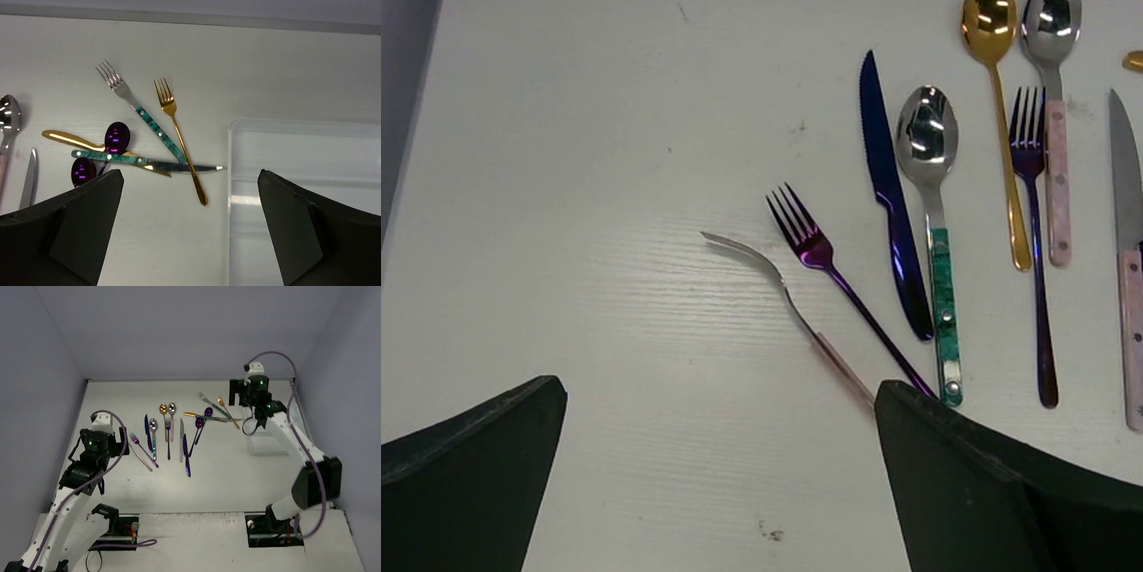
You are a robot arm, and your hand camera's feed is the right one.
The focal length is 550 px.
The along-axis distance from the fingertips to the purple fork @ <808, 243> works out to 19.4 centimeters.
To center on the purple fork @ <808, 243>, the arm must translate right.
